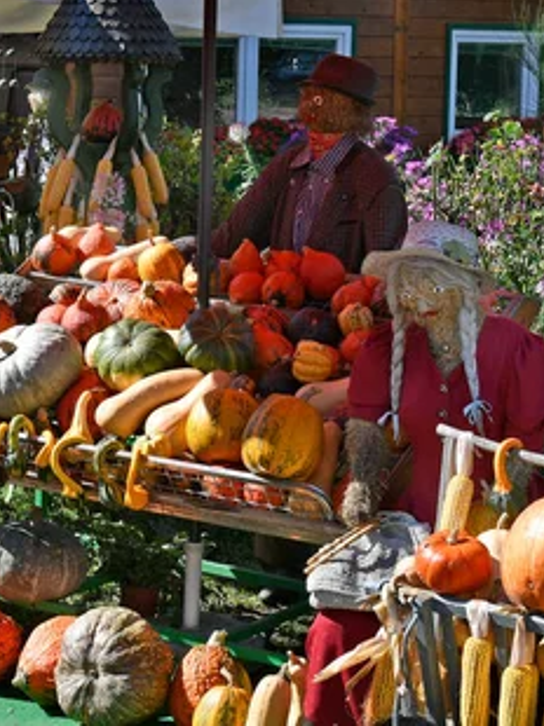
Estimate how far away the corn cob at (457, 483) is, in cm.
556.6
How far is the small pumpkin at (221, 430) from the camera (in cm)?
627.3
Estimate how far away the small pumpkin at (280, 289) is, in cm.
723.4
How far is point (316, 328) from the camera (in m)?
6.867
